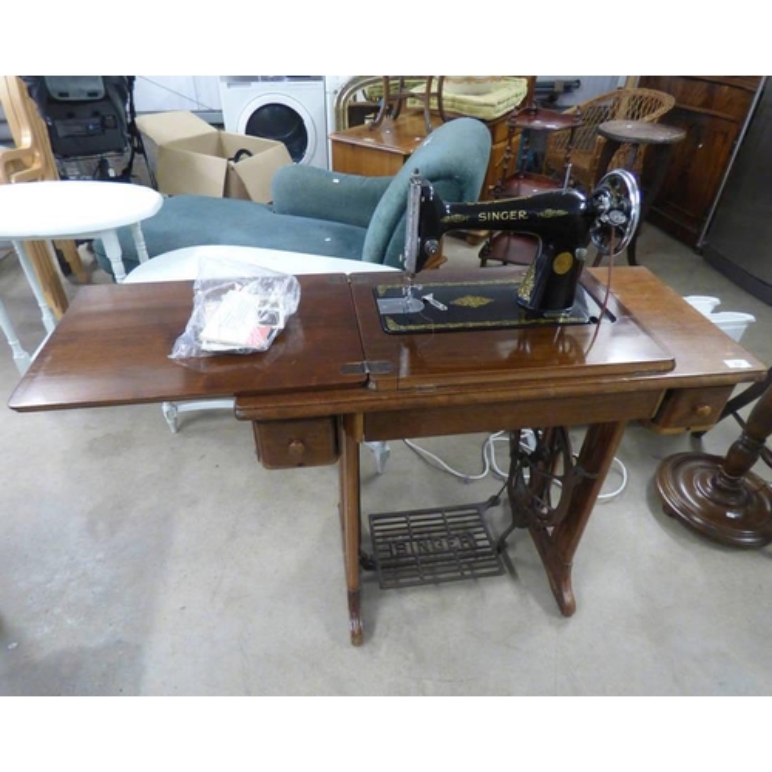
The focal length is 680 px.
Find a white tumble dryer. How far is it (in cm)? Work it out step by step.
Location: (280, 111)
Opposite edges: (220, 84), (326, 135)
Size in pixels = sqrt((326 - 220)^2 + (135 - 84)^2) = 118 px
Actual size ≈ 56.3 cm
Distance = focal length * actual size / size in pixels = 680 * 56.3 / 118 = 324.4 cm
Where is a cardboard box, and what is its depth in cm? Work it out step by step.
Location: (210, 158)
Opposite edges: (144, 138), (272, 175)
Size in pixels = sqrt((272 - 144)^2 + (175 - 138)^2) = 133 px
Actual size ≈ 53.4 cm
Distance = focal length * actual size / size in pixels = 680 * 53.4 / 133 = 273.0 cm
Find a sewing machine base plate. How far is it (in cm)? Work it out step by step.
Location: (470, 306)
Opposite edges: (377, 303), (612, 318)
Size in pixels = sqrt((612 - 377)^2 + (318 - 303)^2) = 235 px
Actual size ≈ 39.9 cm
Distance = focal length * actual size / size in pixels = 680 * 39.9 / 235 = 115.5 cm
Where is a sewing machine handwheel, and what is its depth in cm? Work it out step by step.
Location: (615, 212)
Opposite edges: (609, 253), (621, 169)
Size in pixels = sqrt((621 - 609)^2 + (253 - 169)^2) = 85 px
Actual size ≈ 13.6 cm
Distance = focal length * actual size / size in pixels = 680 * 13.6 / 85 = 108.8 cm
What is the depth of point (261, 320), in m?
1.098
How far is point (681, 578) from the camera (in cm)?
152.4
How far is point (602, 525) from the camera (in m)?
1.640
